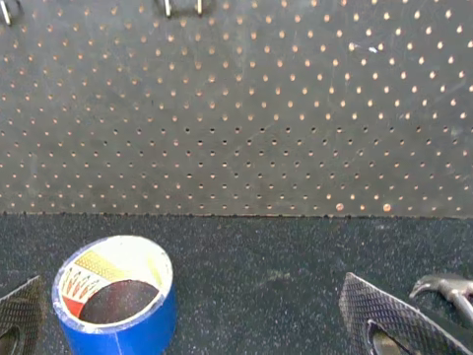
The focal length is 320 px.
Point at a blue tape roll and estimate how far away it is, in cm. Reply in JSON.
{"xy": [116, 330], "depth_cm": 20.1}
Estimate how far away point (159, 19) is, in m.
0.294
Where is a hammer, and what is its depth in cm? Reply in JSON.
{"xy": [457, 289], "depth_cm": 26.4}
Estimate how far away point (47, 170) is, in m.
0.370
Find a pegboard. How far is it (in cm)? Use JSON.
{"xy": [195, 117], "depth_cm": 33.0}
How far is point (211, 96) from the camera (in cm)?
31.9
